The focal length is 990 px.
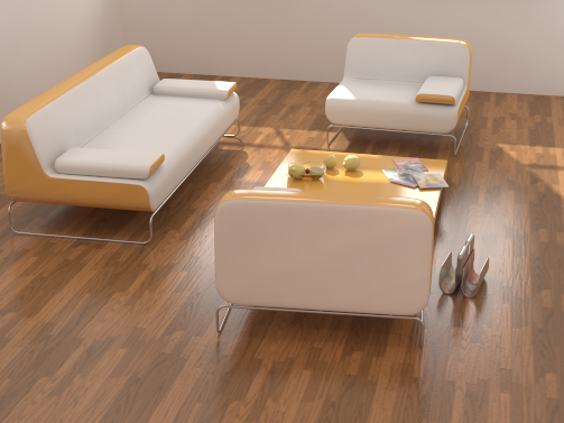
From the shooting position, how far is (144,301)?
4710mm

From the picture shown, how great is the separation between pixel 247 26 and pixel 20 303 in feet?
15.0

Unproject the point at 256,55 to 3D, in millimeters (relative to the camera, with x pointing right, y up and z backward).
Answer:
(-228, 1379, -8748)

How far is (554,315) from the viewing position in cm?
458

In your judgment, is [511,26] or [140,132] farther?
[511,26]

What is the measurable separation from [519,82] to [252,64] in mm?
2323

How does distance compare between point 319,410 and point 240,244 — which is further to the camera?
point 240,244

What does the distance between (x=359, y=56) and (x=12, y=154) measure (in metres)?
2.95

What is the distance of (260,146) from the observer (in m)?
6.95

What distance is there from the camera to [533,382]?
4.04 m

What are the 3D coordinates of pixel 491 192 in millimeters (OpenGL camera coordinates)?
(1291, 118, -6098)

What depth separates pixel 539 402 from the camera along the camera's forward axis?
3.90m

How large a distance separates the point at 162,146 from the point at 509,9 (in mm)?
3726

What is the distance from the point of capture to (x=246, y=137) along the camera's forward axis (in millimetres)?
7147

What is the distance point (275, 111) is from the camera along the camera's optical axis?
7792 millimetres

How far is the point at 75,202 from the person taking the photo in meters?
5.34

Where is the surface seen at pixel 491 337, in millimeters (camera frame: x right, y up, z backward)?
(923, -552, -4386)

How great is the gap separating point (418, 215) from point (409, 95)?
2.96 meters

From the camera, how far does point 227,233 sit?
165 inches

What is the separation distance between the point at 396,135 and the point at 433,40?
0.73 m

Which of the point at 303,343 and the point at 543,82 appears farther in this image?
the point at 543,82

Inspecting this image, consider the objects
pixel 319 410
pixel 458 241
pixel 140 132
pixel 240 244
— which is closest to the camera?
pixel 319 410

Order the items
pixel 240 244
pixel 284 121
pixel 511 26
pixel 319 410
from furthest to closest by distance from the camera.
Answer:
pixel 511 26 → pixel 284 121 → pixel 240 244 → pixel 319 410
